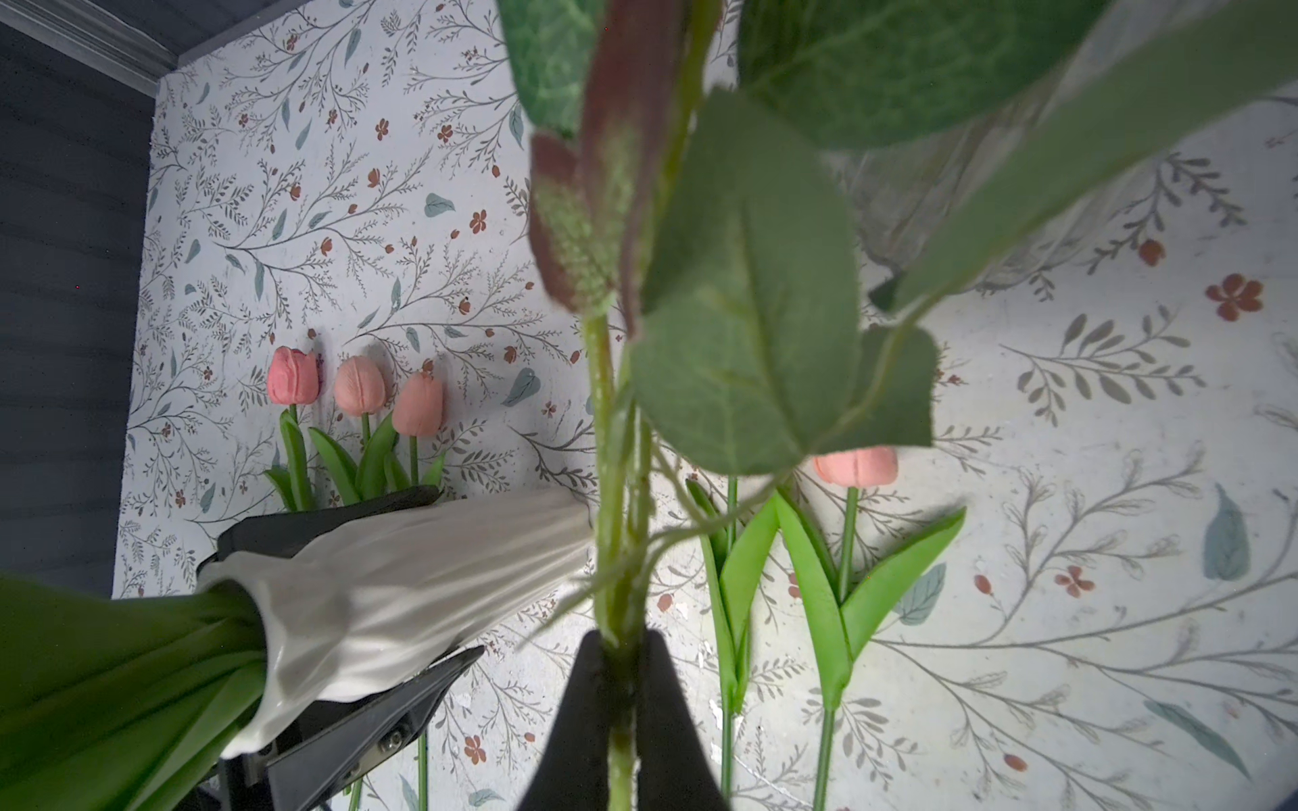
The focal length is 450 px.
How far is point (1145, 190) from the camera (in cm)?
19.7
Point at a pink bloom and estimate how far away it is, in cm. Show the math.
Position in the image: (291, 378)
Endpoints: (293, 349), (293, 403)
Size in pixels = 403 - 349 = 54 px
True size ≈ 4.2 cm
Depth = focal length · true size / size in pixels = 450 · 4.2 / 54 = 35.0 cm
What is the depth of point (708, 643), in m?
0.258
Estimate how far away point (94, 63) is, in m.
0.523
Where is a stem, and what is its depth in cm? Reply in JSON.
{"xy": [854, 494], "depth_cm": 22.1}
